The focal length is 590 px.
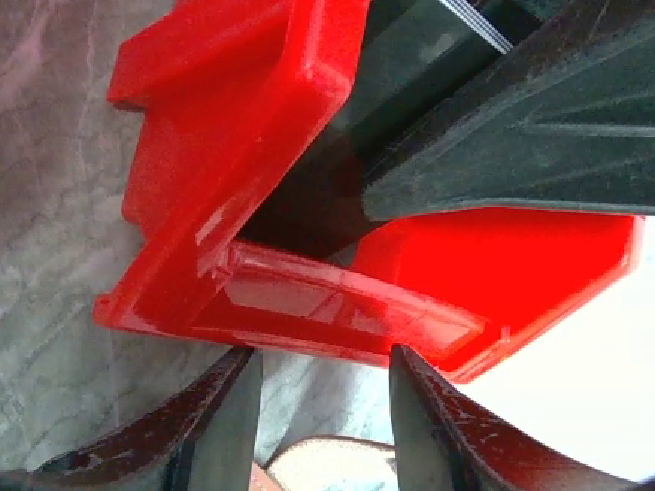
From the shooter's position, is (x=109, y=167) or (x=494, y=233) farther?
(x=494, y=233)

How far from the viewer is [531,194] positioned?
0.408 feet

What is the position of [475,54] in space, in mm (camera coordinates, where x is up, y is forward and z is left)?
(33, 104, -26)

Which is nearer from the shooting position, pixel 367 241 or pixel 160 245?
pixel 160 245

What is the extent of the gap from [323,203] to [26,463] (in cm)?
8.8

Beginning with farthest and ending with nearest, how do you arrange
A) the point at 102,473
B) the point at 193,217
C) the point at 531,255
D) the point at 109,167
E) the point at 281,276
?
the point at 531,255 > the point at 109,167 > the point at 281,276 > the point at 193,217 > the point at 102,473

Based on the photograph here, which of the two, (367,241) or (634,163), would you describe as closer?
(634,163)

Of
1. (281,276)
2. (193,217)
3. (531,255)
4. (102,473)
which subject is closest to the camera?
(102,473)

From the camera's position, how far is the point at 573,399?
0.991 feet

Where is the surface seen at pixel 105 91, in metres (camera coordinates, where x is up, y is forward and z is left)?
(0.036, 0.139, 0.052)

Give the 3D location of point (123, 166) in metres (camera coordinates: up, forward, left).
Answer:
(0.019, 0.142, 0.049)

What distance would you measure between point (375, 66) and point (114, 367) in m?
0.092

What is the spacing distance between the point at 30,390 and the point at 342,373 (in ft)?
0.313

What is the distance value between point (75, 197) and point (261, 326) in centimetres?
5.2

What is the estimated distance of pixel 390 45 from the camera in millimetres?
101

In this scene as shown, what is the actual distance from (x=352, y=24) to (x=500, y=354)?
113 millimetres

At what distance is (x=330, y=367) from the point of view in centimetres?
18.7

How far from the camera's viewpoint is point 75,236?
5.28 inches

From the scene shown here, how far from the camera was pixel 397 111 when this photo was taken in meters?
0.114

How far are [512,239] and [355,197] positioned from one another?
59 millimetres

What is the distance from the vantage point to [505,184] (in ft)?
0.402

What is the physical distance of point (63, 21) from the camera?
13.3 cm

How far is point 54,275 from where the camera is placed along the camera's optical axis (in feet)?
0.429
